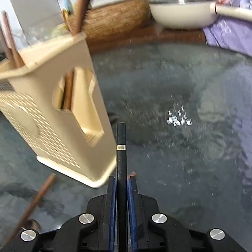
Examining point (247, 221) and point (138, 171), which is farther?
point (138, 171)

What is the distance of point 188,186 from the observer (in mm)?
189

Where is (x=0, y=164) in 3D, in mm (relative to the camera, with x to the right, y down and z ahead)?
(-238, 71, 296)

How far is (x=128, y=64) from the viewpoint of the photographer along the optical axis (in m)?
0.472

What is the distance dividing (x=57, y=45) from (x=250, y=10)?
612 millimetres

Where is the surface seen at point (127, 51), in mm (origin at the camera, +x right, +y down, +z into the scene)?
(4, -236, 563)

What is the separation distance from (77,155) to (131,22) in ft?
2.239

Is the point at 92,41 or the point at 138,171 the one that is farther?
the point at 92,41

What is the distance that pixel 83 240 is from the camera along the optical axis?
6.7 cm

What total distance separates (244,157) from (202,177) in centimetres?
6.0

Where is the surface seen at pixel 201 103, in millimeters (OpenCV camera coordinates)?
(121, -36, 286)

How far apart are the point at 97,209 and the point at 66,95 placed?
0.105 m

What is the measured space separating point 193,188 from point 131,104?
0.622 feet

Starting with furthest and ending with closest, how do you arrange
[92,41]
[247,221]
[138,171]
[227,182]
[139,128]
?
[92,41] → [139,128] → [138,171] → [227,182] → [247,221]

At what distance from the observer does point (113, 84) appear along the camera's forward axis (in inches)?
16.01

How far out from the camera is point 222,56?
1.330ft

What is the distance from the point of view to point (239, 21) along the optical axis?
48.1cm

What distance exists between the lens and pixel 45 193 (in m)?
0.226

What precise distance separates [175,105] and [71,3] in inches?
42.58

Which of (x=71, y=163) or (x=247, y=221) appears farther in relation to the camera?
(x=71, y=163)

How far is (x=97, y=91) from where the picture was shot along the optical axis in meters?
0.182

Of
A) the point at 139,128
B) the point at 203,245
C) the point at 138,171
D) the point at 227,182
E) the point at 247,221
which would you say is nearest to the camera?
the point at 203,245

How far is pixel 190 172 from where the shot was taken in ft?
0.660
